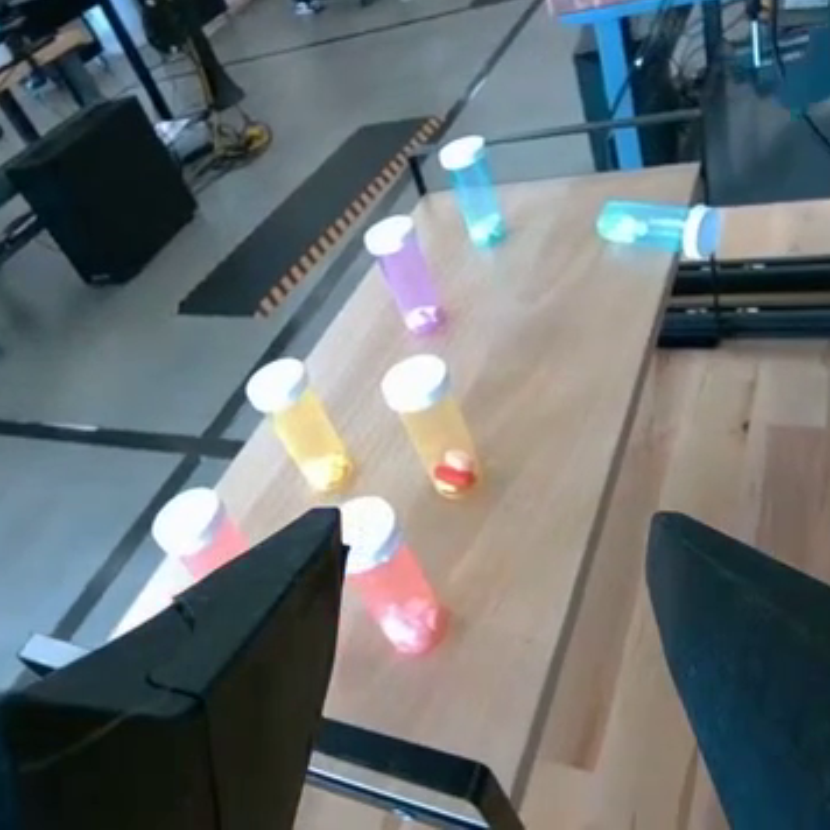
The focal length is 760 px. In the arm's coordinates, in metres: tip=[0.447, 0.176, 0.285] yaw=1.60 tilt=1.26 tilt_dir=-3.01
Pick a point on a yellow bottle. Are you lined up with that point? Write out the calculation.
Yellow bottle: at (278, 388)
Spot straight below the gripper: below the image
Offset right in the image ≈ -0.110 m
Offset up in the image ≈ 0.184 m
Image right, in the arm's axes = (cos(yaw), sin(yaw)) = (cos(1.60), sin(1.60)) = (-0.029, 1.000)
Image up, in the arm's axes = (-sin(yaw), cos(yaw)) = (-1.000, -0.029)
Move = offset right × image right + offset up × image up = -0.110 × (-0.029, 1.000) + 0.184 × (-1.000, -0.029) = (-0.181, -0.115) m
New position = tip + move = (0.447, 0.176) + (-0.181, -0.115) = (0.266, 0.061) m
Length of the move = √((-0.181)² + (-0.115)²) = 0.214 m
Lined up (within 0.02 m)? 0.214 ≥ 0.02, so no
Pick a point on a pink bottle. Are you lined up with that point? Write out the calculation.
Pink bottle: at (385, 577)
Spot straight below the gripper: below the image
Offset right in the image ≈ -0.063 m
Offset up in the image ≈ 0.086 m
Image right, in the arm's axes = (cos(yaw), sin(yaw)) = (cos(1.60), sin(1.60)) = (-0.029, 1.000)
Image up, in the arm's axes = (-sin(yaw), cos(yaw)) = (-1.000, -0.029)
Move = offset right × image right + offset up × image up = -0.063 × (-0.029, 1.000) + 0.086 × (-1.000, -0.029) = (-0.084, -0.065) m
New position = tip + move = (0.447, 0.176) + (-0.084, -0.065) = (0.363, 0.111) m
Length of the move = √((-0.084)² + (-0.065)²) = 0.106 m
Lined up (within 0.02 m)? 0.106 ≥ 0.02, so no
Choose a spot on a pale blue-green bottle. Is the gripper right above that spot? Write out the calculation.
Pale blue-green bottle: at (651, 224)
Spot straight below the gripper: below the image
Offset right in the image ≈ 0.070 m
Offset up in the image ≈ 0.324 m
Image right, in the arm's axes = (cos(yaw), sin(yaw)) = (cos(1.60), sin(1.60)) = (-0.029, 1.000)
Image up, in the arm's axes = (-sin(yaw), cos(yaw)) = (-1.000, -0.029)
Move = offset right × image right + offset up × image up = 0.070 × (-0.029, 1.000) + 0.324 × (-1.000, -0.029) = (-0.326, 0.061) m
New position = tip + move = (0.447, 0.176) + (-0.326, 0.061) = (0.121, 0.237) m
Length of the move = √((-0.326)² + 0.061²) = 0.332 m
Lined up (within 0.02 m)? 0.332 ≥ 0.02, so no
